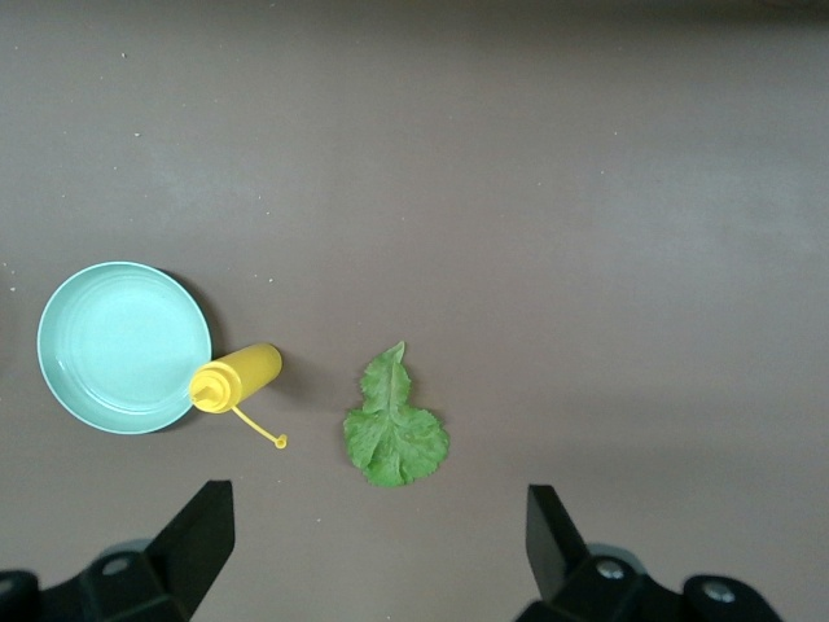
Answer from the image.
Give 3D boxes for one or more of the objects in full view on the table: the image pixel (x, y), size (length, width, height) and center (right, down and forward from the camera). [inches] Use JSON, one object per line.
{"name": "yellow squeeze bottle", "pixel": [220, 385], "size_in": [3.8, 1.8, 6.1], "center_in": [-5.9, 2.9, 20.3]}
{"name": "green leaf", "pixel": [393, 442], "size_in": [6.0, 4.3, 0.8], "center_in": [-1.2, 5.2, 23.1]}

